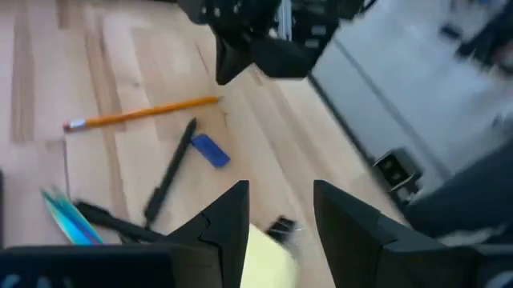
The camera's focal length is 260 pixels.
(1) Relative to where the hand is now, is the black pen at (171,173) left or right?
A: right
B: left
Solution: B
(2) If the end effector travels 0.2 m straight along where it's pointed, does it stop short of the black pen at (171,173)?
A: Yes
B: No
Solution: B
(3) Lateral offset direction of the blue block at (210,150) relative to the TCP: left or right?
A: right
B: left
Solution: B
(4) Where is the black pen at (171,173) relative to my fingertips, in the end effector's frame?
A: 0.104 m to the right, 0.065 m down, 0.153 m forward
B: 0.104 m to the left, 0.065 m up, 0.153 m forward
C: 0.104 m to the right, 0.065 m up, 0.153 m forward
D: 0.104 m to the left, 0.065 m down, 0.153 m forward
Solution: D
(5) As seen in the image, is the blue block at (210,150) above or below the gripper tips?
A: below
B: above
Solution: B
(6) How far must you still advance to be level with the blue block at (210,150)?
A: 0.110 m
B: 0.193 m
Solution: B
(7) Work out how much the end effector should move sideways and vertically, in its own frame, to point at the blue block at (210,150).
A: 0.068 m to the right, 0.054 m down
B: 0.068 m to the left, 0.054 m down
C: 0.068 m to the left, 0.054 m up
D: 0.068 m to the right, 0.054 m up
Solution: B
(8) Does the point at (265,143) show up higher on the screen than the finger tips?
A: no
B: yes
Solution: B
